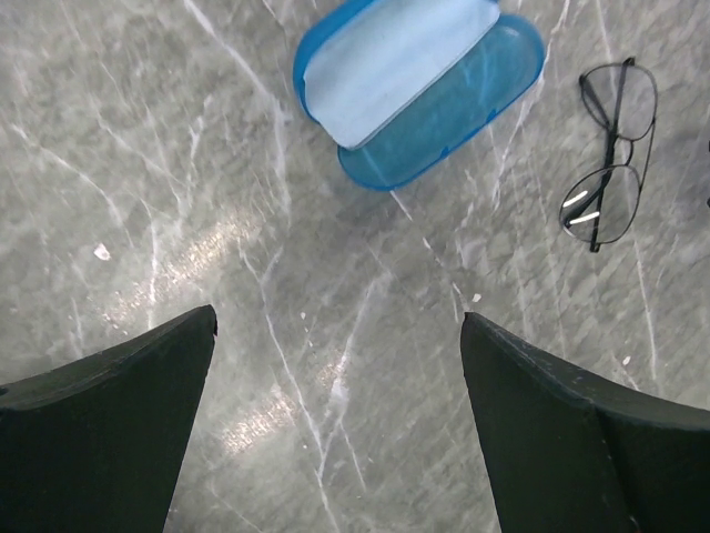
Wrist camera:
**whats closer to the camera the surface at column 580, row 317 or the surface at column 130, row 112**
the surface at column 130, row 112

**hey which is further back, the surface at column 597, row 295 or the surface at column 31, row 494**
the surface at column 597, row 295

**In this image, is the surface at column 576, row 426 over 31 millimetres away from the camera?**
yes

